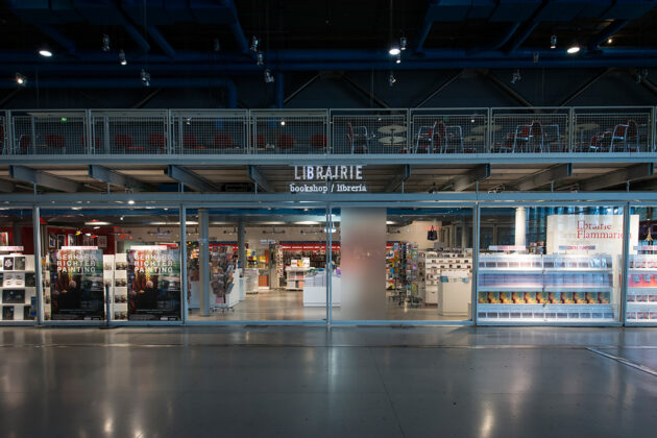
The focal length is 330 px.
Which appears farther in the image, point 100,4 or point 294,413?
point 100,4

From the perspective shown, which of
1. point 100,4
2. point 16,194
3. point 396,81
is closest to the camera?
point 16,194

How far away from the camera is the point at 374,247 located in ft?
28.0

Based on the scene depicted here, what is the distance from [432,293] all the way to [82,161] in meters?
11.0

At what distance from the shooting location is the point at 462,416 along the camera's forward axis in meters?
4.02

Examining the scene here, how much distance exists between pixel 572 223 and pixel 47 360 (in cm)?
1180

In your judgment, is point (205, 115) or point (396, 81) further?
point (396, 81)

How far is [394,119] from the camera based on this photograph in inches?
514

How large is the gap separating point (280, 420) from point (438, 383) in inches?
96.7

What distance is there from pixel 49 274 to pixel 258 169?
5.96m

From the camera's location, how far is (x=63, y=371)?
5.42 meters

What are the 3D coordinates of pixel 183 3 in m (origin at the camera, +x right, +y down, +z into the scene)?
(-4.41, -6.53, 9.93)

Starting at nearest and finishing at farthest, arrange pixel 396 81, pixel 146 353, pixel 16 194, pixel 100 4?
pixel 146 353, pixel 16 194, pixel 100 4, pixel 396 81

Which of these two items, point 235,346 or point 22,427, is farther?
point 235,346

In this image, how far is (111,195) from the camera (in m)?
8.06

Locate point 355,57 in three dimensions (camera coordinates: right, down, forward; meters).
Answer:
(1.10, -6.64, 13.51)

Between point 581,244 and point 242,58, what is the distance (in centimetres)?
1373

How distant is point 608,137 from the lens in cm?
941

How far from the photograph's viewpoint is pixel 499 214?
8.38 meters

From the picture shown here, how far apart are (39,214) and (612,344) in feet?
44.1

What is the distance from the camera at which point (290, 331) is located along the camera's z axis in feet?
25.3

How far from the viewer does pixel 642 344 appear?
677 cm

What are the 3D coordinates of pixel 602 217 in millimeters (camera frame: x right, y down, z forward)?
(6849, -39, 8195)
